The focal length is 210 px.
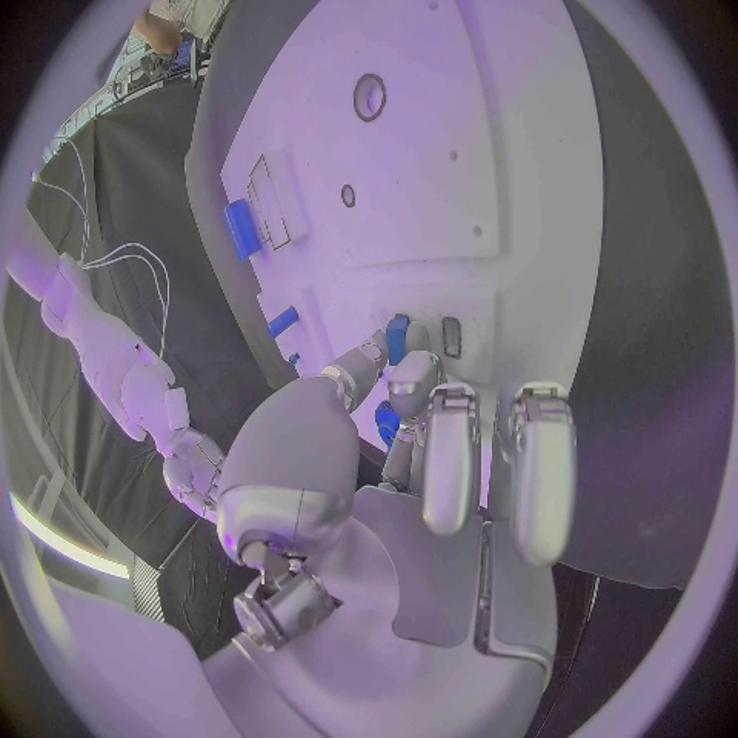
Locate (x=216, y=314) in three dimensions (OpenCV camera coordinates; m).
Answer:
(-0.787, -0.225, 0.870)

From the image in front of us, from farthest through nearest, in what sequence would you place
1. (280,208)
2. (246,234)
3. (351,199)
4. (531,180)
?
(246,234) > (280,208) > (351,199) > (531,180)

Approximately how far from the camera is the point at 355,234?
13.3 cm

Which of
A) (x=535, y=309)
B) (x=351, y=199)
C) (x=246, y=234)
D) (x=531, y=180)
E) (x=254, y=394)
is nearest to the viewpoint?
(x=531, y=180)

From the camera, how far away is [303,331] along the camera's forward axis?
0.820 ft

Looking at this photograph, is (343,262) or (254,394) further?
(254,394)

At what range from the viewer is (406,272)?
0.130m

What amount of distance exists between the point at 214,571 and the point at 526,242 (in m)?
1.333

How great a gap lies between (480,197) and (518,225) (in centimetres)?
2.1

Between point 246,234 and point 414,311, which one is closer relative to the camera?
point 414,311

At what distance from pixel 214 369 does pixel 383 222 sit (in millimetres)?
1209

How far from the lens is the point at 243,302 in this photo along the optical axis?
437 millimetres

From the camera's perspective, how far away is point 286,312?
227 millimetres

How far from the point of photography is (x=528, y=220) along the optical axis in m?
0.070

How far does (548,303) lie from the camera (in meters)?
0.081

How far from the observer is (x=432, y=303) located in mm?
123

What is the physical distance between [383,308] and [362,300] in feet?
0.075

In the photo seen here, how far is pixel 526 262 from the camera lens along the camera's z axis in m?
0.080

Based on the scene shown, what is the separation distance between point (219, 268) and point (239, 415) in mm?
919

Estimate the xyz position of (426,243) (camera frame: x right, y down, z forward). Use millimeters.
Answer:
(30, -56, 105)

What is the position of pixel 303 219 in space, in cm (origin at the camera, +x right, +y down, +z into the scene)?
(-6.1, -10.8, 16.2)

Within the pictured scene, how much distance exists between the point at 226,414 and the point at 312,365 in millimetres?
1143

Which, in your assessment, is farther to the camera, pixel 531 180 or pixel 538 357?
pixel 538 357
